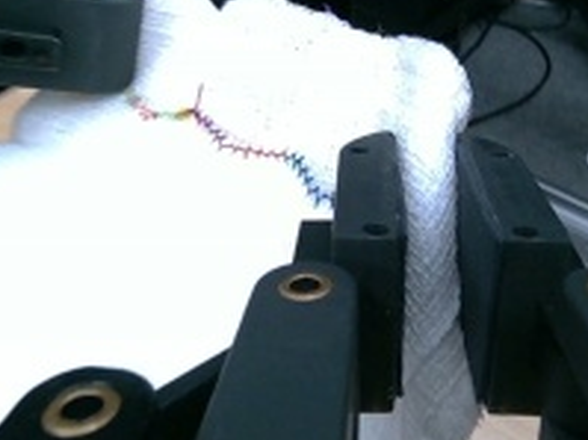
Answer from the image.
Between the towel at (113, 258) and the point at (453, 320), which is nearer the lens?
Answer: the point at (453, 320)
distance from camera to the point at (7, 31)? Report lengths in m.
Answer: roughly 0.141 m
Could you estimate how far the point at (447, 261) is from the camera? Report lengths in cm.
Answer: roughly 9.4 cm
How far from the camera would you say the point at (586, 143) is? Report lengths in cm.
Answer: roughly 132.1 cm
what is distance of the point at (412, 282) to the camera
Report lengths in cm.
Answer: roughly 9.3 cm
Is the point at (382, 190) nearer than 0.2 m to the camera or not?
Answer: yes
